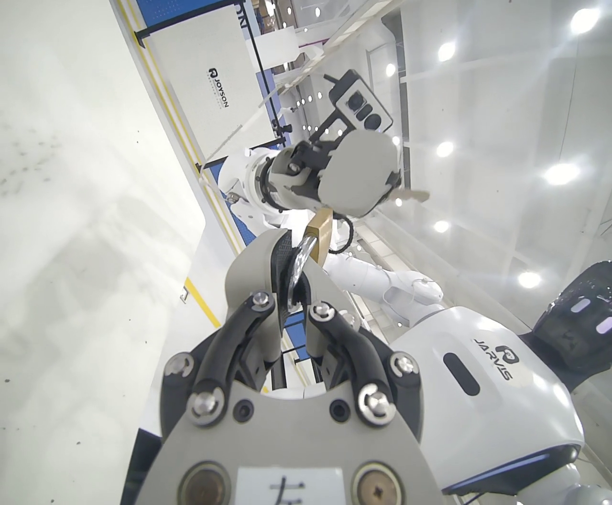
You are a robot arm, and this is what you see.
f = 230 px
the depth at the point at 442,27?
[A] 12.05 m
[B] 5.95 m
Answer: B
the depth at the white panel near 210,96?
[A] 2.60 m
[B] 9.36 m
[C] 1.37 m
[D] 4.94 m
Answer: A
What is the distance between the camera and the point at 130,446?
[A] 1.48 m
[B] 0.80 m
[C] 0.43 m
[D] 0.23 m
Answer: D
